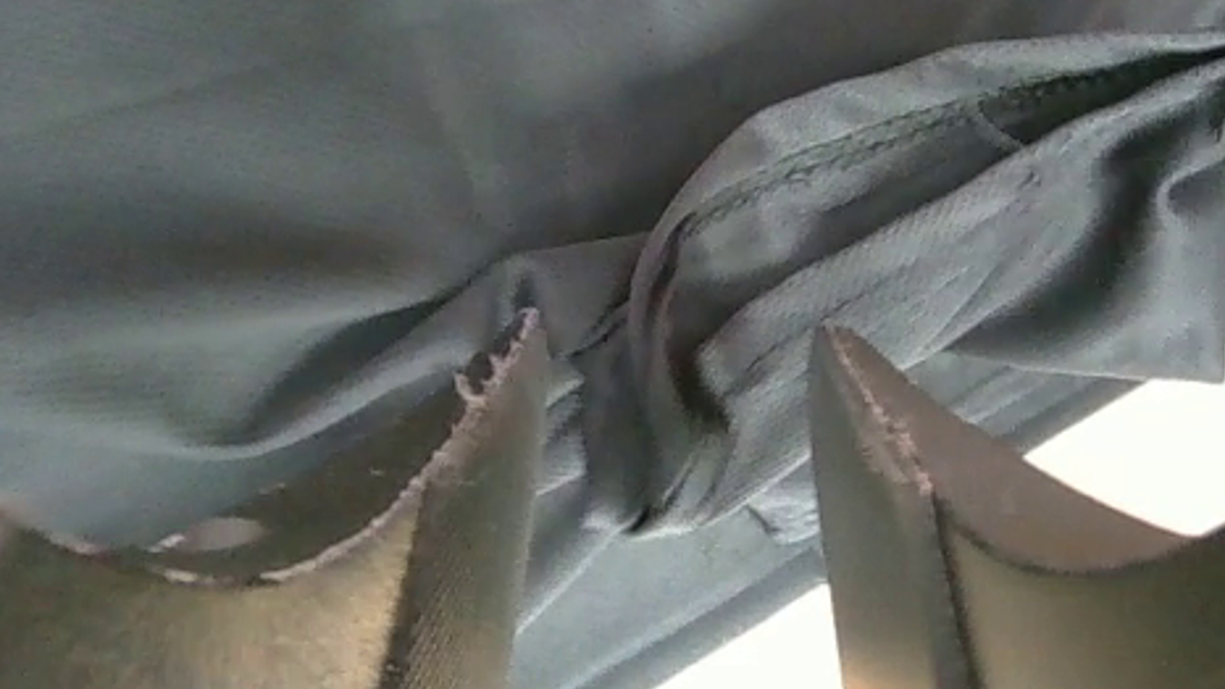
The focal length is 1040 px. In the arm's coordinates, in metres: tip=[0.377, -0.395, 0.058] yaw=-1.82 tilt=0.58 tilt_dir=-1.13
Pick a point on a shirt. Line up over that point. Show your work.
Shirt: pixel (390, 19)
Where the gripper would land: (603, 237)
Offset right in the picture: about -0.029 m
Offset up in the picture: about 0.040 m
Picture right, in the arm's axes = (cos(yaw), sin(yaw)) = (cos(-1.82), sin(-1.82)) = (-0.247, -0.969)
Picture up, in the arm's axes = (-sin(yaw), cos(yaw)) = (0.969, -0.247)
Move = offset right * picture right + offset up * picture up = -0.029 * (-0.247, -0.969) + 0.040 * (0.969, -0.247) = (0.046, 0.018) m
Target = tip + move = (0.377, -0.395) + (0.046, 0.018) = (0.423, -0.377) m
Distance to move = sqrt(0.046^2 + 0.018^2) = 0.049 m
Lined up before the move (within 0.02 m)? 0.049 >= 0.02, so no
